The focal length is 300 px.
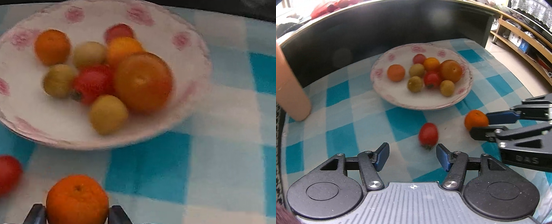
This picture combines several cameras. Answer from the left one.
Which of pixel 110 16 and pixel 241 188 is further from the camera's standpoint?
pixel 110 16

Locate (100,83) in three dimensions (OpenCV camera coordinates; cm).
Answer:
(-2.6, -2.0, 20.7)

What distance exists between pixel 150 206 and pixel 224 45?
0.18m

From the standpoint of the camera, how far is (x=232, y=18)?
0.31 metres

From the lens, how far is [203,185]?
7.48 inches

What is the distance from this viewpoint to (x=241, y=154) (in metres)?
0.21

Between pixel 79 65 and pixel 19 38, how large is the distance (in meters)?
0.07

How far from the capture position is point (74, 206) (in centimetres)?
11.8

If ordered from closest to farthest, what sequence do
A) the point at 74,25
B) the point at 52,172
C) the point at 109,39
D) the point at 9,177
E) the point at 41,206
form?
the point at 41,206
the point at 9,177
the point at 52,172
the point at 109,39
the point at 74,25

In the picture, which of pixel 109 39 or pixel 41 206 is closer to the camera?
pixel 41 206

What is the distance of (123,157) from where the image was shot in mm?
203

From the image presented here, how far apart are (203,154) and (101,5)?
7.02 inches

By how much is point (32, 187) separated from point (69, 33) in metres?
0.16

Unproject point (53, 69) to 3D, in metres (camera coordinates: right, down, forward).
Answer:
(-0.063, -0.033, 0.217)

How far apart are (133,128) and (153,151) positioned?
0.02 meters

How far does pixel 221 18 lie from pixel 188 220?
0.737ft

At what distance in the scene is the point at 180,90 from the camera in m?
0.22

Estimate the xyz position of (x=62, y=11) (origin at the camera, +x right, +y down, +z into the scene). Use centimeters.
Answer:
(-7.1, -10.2, 27.8)

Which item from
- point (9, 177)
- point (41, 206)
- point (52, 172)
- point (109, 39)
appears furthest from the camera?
point (109, 39)

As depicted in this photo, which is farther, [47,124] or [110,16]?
[110,16]

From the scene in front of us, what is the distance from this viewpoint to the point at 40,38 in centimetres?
24.4

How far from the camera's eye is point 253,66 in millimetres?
269

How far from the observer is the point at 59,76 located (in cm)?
21.5
